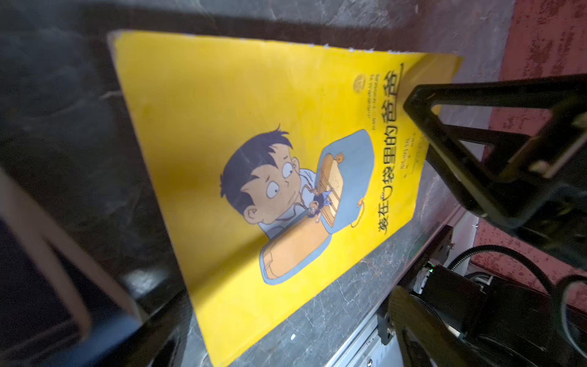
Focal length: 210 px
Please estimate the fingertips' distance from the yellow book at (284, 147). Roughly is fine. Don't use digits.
three inches
